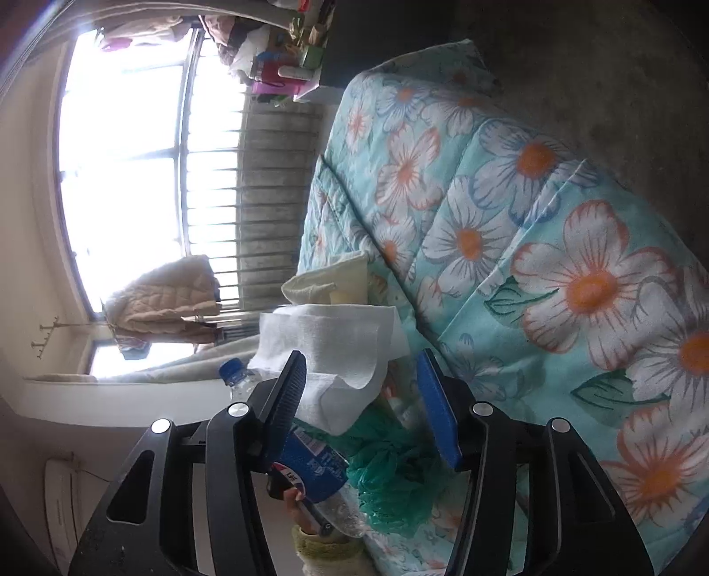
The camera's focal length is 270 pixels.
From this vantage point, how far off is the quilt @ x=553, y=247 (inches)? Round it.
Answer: 4 inches
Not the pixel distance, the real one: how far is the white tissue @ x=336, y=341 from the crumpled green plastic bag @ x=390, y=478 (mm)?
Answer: 94 millimeters
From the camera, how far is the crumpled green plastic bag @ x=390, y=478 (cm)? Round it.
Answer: 14 centimeters
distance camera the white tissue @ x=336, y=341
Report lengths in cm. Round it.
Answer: 15 centimeters
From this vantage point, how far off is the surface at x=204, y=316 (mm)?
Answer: 1701 millimeters
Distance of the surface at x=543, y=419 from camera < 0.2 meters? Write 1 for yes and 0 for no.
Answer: 1
